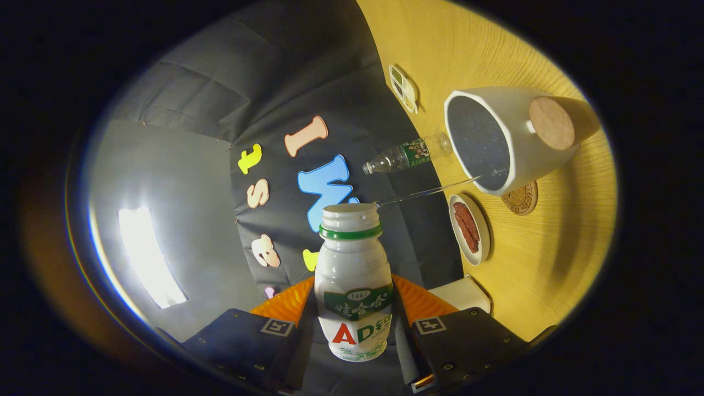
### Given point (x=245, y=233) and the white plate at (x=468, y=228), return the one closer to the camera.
The white plate at (x=468, y=228) is closer to the camera.

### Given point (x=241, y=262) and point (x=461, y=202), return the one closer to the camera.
Point (x=461, y=202) is closer to the camera.

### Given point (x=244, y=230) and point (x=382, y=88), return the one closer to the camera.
Point (x=382, y=88) is closer to the camera.

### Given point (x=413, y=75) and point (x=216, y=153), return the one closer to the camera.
Point (x=413, y=75) is closer to the camera.

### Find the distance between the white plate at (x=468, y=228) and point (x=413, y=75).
approx 37 centimetres

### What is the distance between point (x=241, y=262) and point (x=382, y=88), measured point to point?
About 160 centimetres.

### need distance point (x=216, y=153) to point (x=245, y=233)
The distance is about 78 centimetres.

